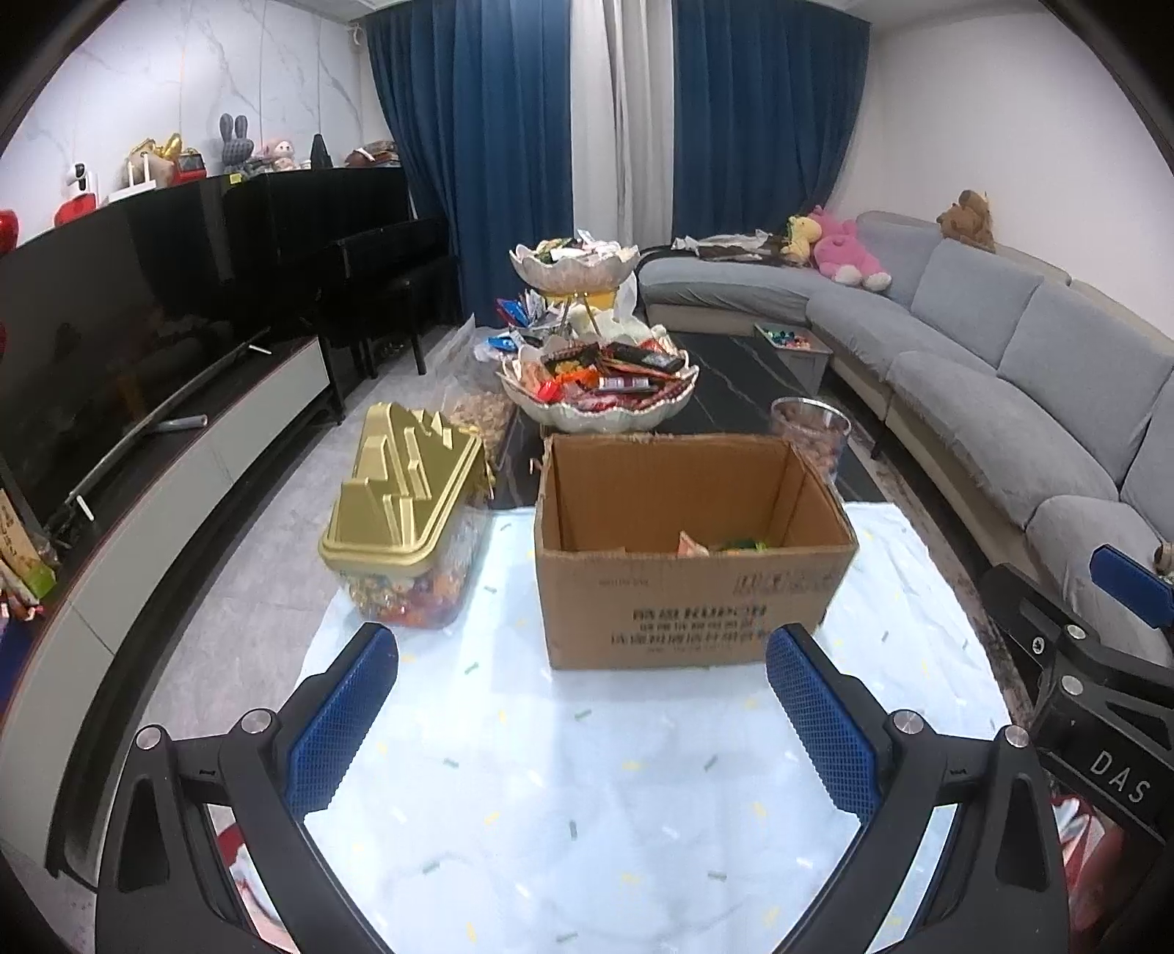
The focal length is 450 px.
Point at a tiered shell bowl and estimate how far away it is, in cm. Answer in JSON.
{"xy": [602, 388], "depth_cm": 57.4}
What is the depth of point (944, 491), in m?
0.950
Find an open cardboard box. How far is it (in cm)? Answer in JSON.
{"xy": [690, 587], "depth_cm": 30.2}
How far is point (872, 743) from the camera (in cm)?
6.0
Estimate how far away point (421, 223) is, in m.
1.954
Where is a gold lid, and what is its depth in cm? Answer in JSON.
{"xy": [400, 505], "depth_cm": 37.1}
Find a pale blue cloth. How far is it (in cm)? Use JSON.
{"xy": [587, 792], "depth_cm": 29.4}
